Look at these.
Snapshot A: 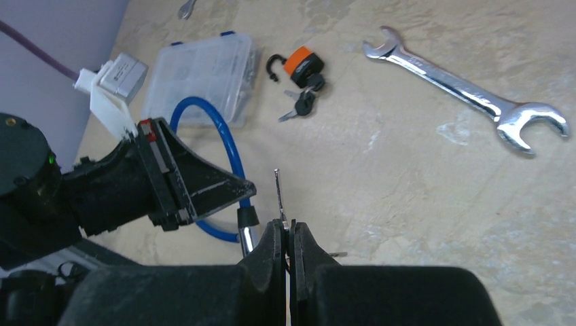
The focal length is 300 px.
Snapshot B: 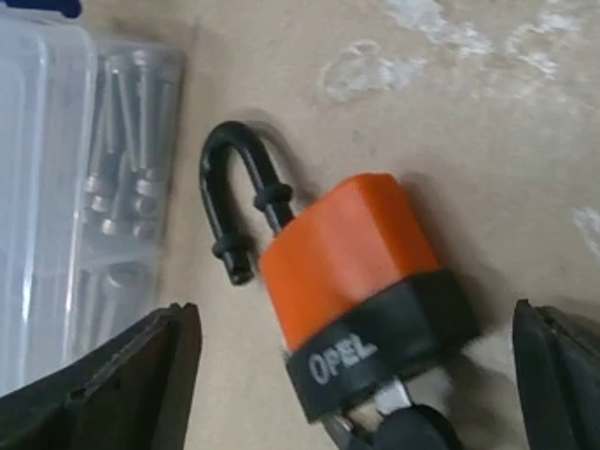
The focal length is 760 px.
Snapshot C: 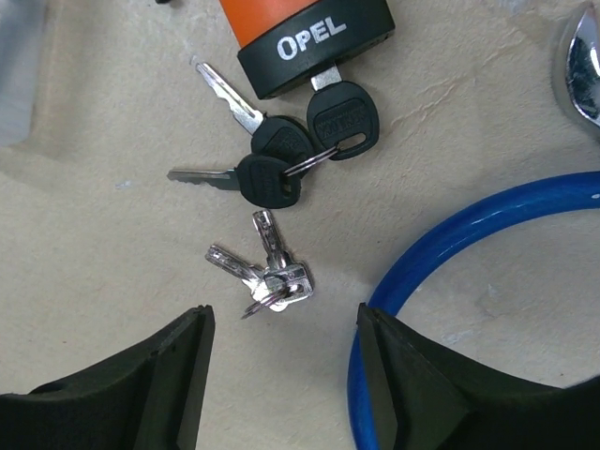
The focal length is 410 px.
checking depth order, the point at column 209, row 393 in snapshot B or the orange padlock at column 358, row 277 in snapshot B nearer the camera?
the orange padlock at column 358, row 277 in snapshot B

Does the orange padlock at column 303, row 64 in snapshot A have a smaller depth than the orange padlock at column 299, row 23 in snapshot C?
no

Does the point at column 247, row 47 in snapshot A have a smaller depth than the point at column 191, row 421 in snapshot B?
no

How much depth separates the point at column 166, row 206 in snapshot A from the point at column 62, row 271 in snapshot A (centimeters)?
32.0cm

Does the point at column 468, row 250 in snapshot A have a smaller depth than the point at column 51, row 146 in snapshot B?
no

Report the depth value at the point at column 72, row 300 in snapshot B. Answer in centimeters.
22.1cm

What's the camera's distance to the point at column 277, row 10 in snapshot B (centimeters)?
19.6cm

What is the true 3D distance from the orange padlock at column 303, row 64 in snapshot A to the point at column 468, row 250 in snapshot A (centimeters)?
27.7cm

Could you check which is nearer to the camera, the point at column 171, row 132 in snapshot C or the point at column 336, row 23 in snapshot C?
the point at column 336, row 23 in snapshot C

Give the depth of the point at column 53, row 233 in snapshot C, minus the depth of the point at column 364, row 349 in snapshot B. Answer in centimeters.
2.4cm

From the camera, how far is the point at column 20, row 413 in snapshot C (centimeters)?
4.3cm

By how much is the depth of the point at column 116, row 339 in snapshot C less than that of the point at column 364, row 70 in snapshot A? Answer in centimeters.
16.4cm

